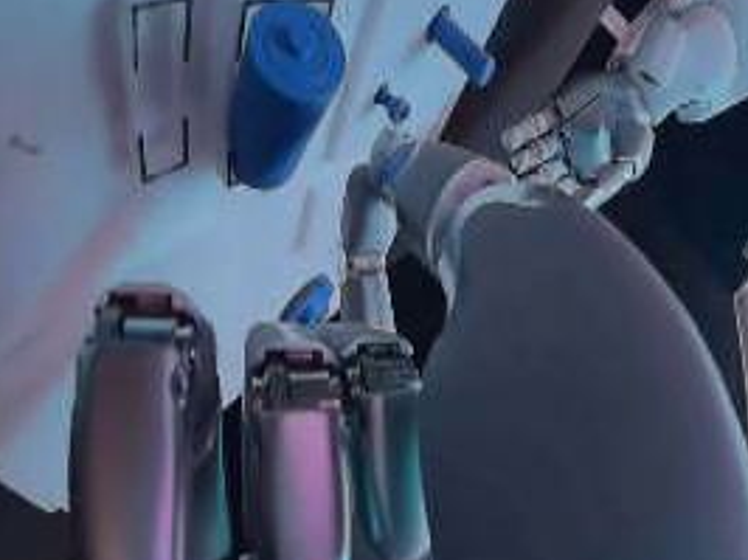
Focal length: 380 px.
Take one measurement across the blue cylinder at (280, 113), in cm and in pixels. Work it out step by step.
Actual size ~ 6.5 cm
Opposite edges: (262, 186), (307, 6)
Size in pixels = sqrt((307 - 262)**2 + (186 - 6)**2) = 186 px
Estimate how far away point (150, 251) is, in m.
0.152
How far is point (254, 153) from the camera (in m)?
0.142
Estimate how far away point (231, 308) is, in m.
0.253
